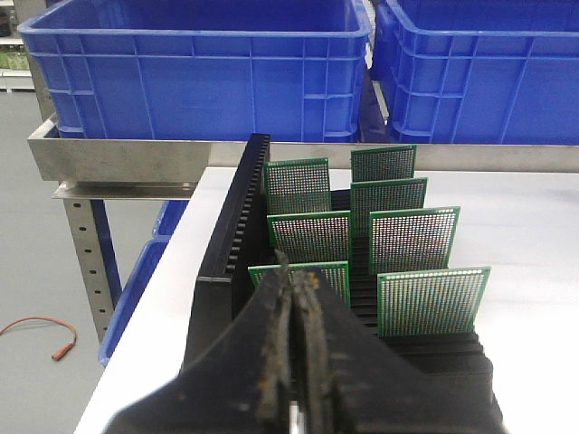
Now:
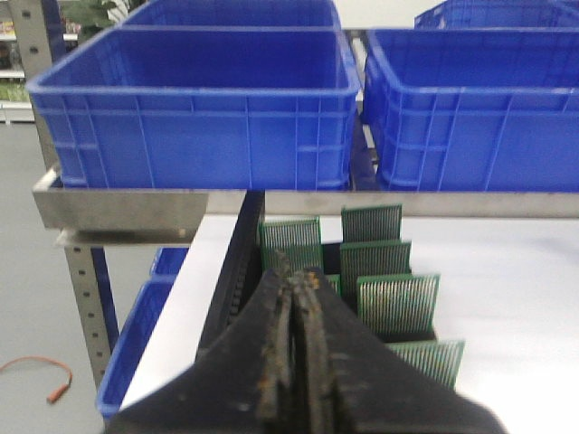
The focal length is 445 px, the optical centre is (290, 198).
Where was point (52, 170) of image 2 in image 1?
[48, 120]
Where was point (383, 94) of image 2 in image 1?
[395, 41]
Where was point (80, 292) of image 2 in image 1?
[81, 248]
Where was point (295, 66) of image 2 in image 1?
[301, 15]
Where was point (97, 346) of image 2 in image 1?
[99, 303]
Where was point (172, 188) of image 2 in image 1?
[173, 139]
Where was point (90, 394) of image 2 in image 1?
[93, 350]
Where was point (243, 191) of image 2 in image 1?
[247, 139]
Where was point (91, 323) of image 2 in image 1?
[93, 280]
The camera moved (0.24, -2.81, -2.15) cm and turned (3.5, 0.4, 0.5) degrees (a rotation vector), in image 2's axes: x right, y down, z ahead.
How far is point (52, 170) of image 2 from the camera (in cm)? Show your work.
Match in image 1: (48, 120)
Lens distortion: small
Corrected for the turn = (48, 120) rotated by (-3.5, -0.4, -0.5) degrees = (46, 150)
Parallax in y = 150 - 170 = -20 px
Pixels from centre = 150 - 198 = -48 px
Depth = (focal length · move down - pixels from centre · move ahead) / parallax = (445 · (-2.81) - (-48) · (-2.15)) / (-20) = (-1250.45 - 103.2) / (-20) = -1353.65 / (-20) = 67.7 cm
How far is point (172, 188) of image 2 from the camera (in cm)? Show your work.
Match in image 1: (173, 139)
Lens distortion: small
Corrected for the turn = (173, 139) rotated by (-3.5, -0.4, -0.5) degrees = (170, 167)
Parallax in y = 167 - 188 = -21 px
Pixels from centre = 167 - 198 = -31 px
Depth = (focal length · move down - pixels from centre · move ahead) / parallax = (445 · (-2.81) - (-31) · (-2.15)) / (-21) = (-1250.45 - 66.65) / (-21) = -1317.1 / (-21) = 62.7 cm
